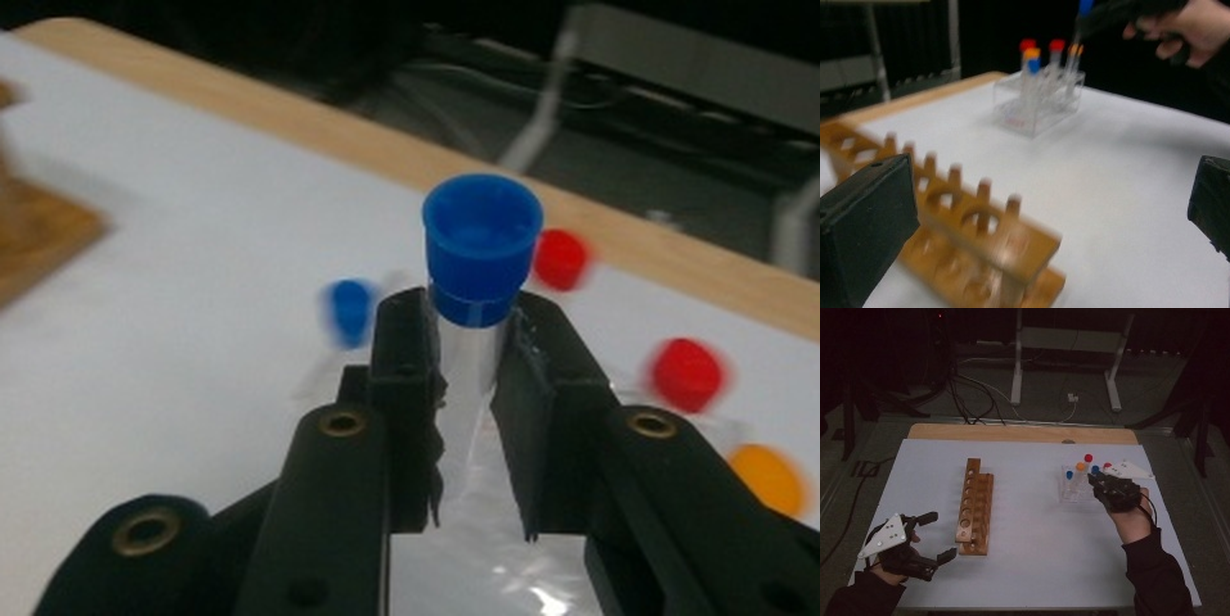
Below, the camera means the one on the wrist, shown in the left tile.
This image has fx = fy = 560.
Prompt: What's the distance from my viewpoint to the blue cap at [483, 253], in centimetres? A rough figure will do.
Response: I'd estimate 7 centimetres.

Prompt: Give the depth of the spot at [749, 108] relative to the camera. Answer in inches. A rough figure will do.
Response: Estimated at 56 inches.

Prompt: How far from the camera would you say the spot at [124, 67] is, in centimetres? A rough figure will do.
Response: 52 centimetres.

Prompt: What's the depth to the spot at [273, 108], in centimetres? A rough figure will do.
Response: Somewhere near 50 centimetres.

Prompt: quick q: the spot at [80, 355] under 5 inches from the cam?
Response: no

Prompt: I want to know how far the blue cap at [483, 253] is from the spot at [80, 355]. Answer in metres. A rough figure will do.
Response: approx 0.28 metres

